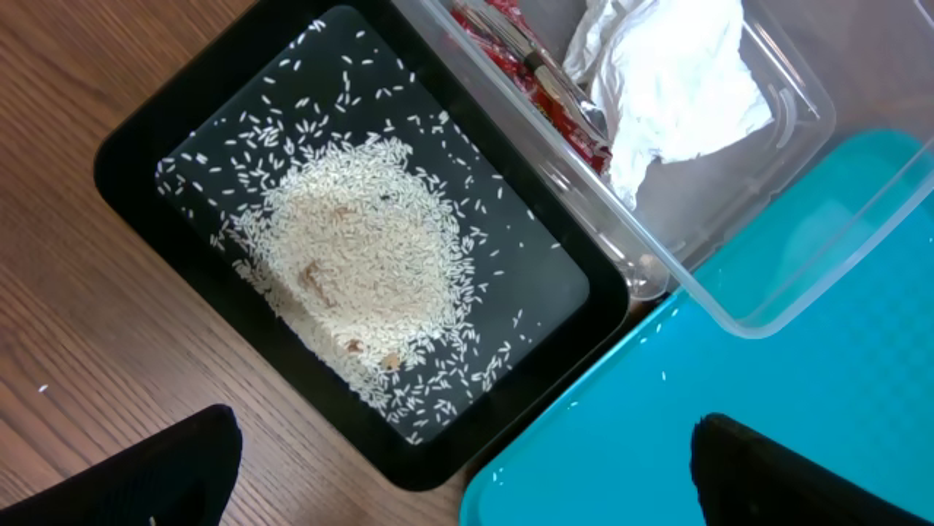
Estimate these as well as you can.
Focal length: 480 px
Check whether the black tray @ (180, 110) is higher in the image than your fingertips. Yes
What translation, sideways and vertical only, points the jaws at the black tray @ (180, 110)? Left: 16.7 cm, up: 3.3 cm
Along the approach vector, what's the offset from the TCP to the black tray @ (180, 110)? Approximately 21.2 cm
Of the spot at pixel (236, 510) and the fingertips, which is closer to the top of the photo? The fingertips
